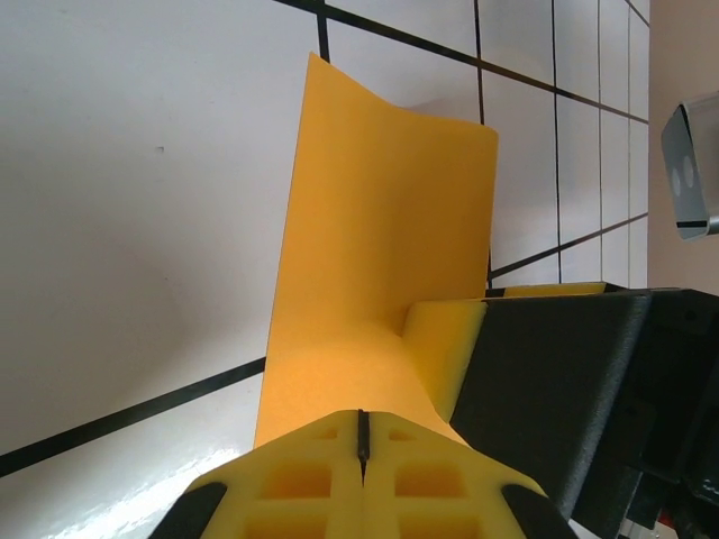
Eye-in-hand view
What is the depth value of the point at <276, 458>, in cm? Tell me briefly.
The z-distance from the camera to the point at <276, 458> is 7.1 centimetres.
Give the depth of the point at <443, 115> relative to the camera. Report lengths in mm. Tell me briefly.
The estimated depth of the point at <443, 115> from the camera is 183 millimetres.
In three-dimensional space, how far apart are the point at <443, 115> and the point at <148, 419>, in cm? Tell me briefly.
Taking depth into account, the point at <443, 115> and the point at <148, 419> are 15.3 centimetres apart.
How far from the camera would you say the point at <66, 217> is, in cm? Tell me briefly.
The point at <66, 217> sits 8.7 centimetres from the camera.
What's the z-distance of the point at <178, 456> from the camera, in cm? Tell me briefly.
The estimated depth of the point at <178, 456> from the camera is 10.6 centimetres.
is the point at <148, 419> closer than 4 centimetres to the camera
No
